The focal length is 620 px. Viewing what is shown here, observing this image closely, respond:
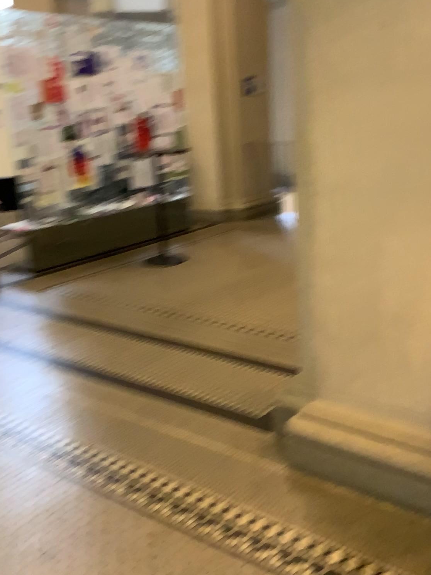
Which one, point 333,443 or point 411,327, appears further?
point 333,443

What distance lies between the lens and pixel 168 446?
2870mm

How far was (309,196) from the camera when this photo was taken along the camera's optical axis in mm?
2324

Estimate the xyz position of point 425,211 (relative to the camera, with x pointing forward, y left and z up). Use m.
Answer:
(2.05, -0.70, 0.26)

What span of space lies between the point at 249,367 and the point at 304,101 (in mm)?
1823

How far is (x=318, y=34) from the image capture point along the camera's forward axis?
212cm

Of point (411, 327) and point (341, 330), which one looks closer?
point (411, 327)

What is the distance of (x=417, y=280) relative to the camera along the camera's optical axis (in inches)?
84.1

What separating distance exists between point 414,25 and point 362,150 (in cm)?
42

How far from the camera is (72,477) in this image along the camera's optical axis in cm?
267

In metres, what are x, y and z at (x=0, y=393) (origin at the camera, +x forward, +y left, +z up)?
(3.53, 1.21, -0.60)

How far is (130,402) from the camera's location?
11.0 ft

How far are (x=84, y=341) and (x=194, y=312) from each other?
0.89 m

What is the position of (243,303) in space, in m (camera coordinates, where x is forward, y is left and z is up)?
(4.86, -0.22, -0.13)

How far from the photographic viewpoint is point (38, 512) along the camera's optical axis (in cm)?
246

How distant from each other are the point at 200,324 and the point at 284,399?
59.0 inches

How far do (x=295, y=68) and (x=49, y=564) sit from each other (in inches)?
76.9

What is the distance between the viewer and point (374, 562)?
2.07 m

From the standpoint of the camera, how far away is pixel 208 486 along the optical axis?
2.54 meters

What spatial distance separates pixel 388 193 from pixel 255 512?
1281 millimetres
